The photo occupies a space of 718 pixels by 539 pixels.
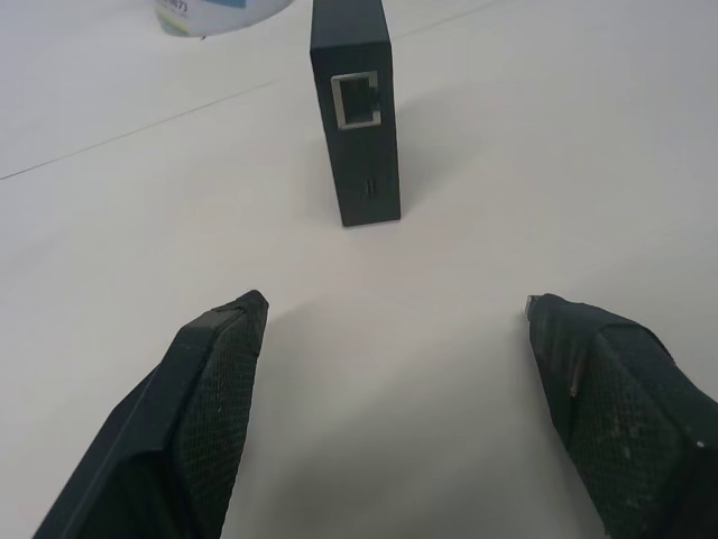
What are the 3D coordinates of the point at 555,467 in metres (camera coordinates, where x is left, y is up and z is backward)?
(-0.037, -0.036, -0.082)

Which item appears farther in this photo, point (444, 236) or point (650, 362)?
point (444, 236)

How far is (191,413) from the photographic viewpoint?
0.06 meters

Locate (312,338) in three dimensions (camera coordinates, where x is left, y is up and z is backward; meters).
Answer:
(0.011, -0.016, -0.111)

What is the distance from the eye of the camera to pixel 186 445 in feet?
0.20

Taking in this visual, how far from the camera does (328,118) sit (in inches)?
4.33

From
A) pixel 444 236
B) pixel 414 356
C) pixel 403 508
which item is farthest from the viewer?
pixel 444 236

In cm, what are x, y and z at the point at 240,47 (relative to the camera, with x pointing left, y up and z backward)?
(6.4, 12.4, -24.1)

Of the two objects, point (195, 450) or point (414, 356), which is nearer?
point (195, 450)

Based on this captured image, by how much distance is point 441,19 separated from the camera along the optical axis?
0.22 metres

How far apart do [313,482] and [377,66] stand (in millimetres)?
90

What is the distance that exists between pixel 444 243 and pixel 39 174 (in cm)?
17.6

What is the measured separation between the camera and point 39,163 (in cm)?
19.6

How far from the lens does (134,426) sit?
2.35 inches

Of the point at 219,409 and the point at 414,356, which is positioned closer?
the point at 219,409

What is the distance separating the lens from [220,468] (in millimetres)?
70

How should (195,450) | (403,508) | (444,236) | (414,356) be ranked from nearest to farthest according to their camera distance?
(195,450)
(403,508)
(414,356)
(444,236)

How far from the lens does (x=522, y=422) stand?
0.09m

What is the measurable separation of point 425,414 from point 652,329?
0.173 feet

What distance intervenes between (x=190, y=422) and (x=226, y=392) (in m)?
0.01

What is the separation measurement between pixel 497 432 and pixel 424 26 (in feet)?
0.67

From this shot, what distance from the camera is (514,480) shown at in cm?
8.2

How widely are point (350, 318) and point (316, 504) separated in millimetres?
44
